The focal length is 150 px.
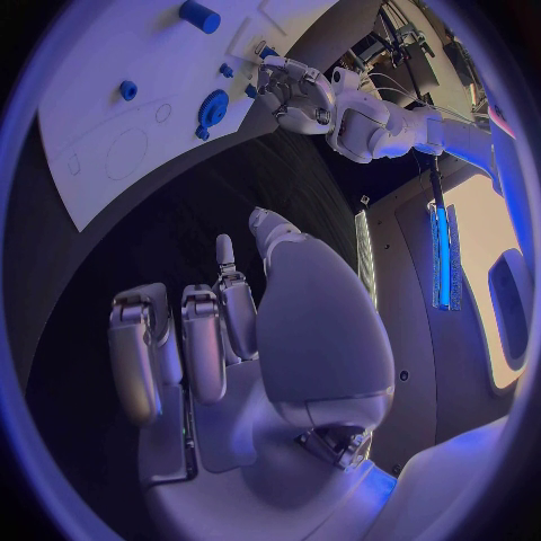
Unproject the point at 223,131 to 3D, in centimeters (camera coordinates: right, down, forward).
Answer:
(-10.1, -26.3, 29.4)

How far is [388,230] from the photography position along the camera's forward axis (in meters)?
1.664

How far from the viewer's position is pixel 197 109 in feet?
0.564

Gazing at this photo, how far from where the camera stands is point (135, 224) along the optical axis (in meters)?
0.219

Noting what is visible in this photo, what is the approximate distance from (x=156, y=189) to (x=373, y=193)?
3.057m

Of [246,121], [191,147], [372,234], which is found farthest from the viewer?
[372,234]

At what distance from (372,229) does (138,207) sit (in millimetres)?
2581

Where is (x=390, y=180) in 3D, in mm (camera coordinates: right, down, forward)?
(2112, -1217, 1898)

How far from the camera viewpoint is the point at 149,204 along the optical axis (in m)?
0.239

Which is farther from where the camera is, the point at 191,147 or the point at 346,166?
the point at 346,166

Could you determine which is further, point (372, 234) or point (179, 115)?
point (372, 234)

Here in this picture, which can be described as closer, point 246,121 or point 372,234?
point 246,121

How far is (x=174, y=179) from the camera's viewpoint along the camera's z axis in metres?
0.282

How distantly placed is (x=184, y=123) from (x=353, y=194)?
2.974 meters

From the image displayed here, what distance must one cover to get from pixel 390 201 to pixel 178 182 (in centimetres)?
285.6

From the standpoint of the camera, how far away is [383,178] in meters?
1.952

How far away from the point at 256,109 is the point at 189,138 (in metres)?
0.252

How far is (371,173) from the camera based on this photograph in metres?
2.034

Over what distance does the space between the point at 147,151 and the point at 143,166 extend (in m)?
0.023

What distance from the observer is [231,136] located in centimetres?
38.0

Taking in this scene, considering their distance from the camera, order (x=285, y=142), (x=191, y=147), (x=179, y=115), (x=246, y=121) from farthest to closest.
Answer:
(x=285, y=142) → (x=246, y=121) → (x=191, y=147) → (x=179, y=115)

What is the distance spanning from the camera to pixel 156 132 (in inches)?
5.43

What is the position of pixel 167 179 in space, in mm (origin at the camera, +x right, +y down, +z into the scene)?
(-214, -156, 264)
